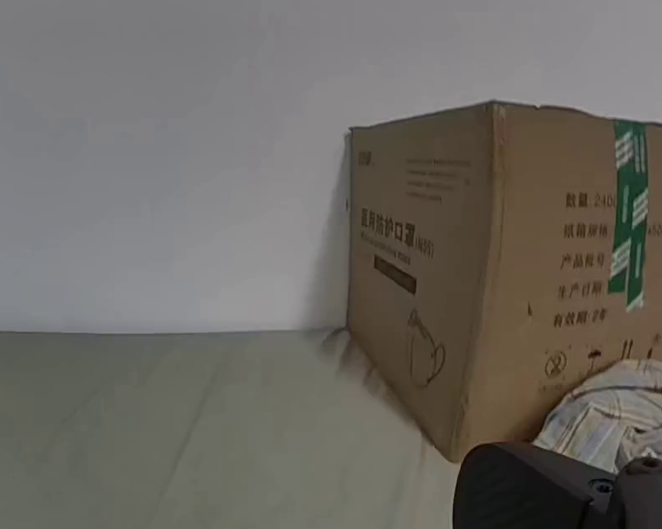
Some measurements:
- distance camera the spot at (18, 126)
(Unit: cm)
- 91.1 cm.
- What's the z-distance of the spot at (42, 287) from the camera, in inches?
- 39.6 in.
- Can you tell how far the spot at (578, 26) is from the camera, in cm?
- 123.5 cm.
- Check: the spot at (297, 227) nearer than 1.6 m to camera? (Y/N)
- Y.
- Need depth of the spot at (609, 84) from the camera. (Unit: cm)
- 130.7 cm.
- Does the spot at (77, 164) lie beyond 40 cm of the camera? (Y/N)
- Y.
